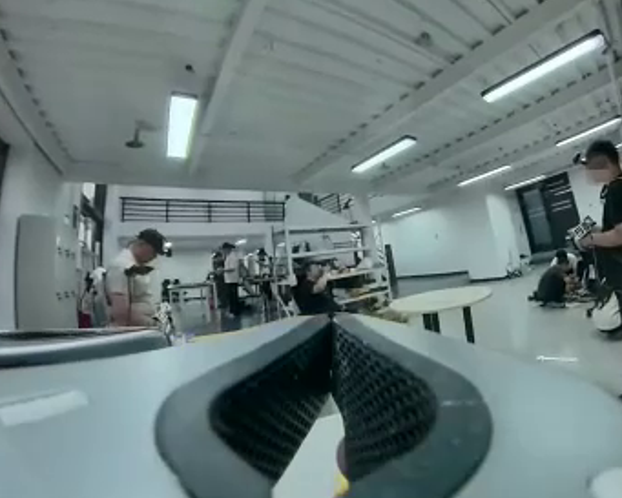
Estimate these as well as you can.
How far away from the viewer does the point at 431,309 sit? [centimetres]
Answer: Maybe 203.1 cm.
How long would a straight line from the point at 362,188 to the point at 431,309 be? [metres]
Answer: Looks like 2.803 m.
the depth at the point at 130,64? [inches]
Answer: It's about 60.8 in away.
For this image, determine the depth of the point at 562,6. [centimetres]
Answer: About 92.0 cm from the camera.
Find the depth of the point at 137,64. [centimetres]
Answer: Close to 156.5 cm.
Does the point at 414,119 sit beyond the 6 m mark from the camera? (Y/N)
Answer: N.
